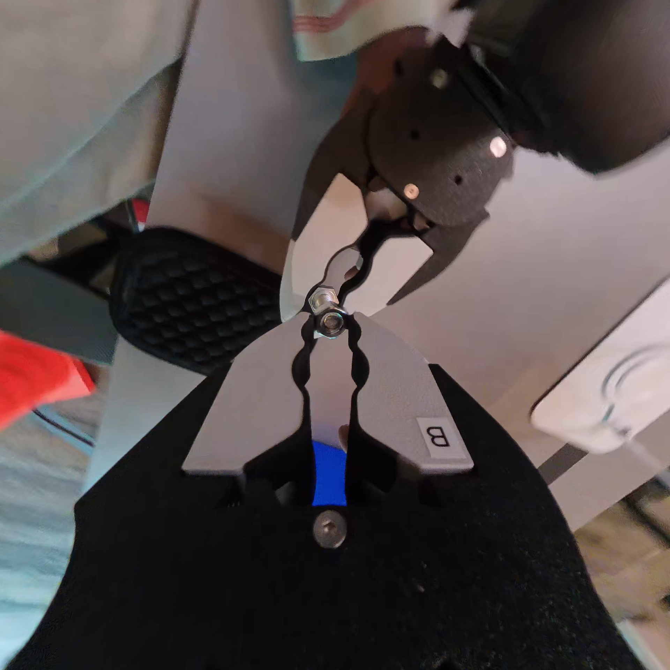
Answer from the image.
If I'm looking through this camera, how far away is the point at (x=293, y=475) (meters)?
0.076 meters
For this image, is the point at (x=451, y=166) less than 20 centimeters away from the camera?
yes
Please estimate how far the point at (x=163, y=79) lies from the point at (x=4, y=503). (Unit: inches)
84.4 inches
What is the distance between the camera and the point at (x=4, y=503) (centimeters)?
137.1 centimeters
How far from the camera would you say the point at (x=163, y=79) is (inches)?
7.9 inches
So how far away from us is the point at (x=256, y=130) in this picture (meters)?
0.213 meters
